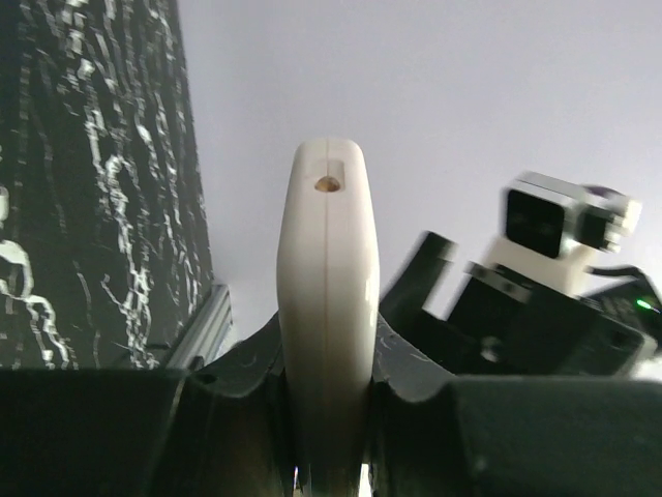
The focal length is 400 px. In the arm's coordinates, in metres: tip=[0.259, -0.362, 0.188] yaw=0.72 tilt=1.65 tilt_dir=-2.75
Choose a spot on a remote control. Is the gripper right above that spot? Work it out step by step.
Remote control: pixel (323, 311)
Where the gripper would land: left of the picture
Error right in the picture ≈ 0.022 m
Error up in the picture ≈ -0.080 m
Picture right, in the arm's axes = (cos(yaw), sin(yaw)) = (cos(0.72), sin(0.72)) = (0.752, 0.659)
Picture up, in the arm's axes = (-sin(yaw), cos(yaw)) = (-0.659, 0.752)
Move = error right × picture right + error up × picture up = 0.022 × (0.752, 0.659) + (-0.080) × (-0.659, 0.752) = (0.069, -0.046) m
New position = tip + move = (0.259, -0.362) + (0.069, -0.046) = (0.328, -0.408) m
Distance to move = √(0.069² + (-0.046)²) = 0.083 m
Lined up (within 0.02 m)? 0.083 ≥ 0.02, so no
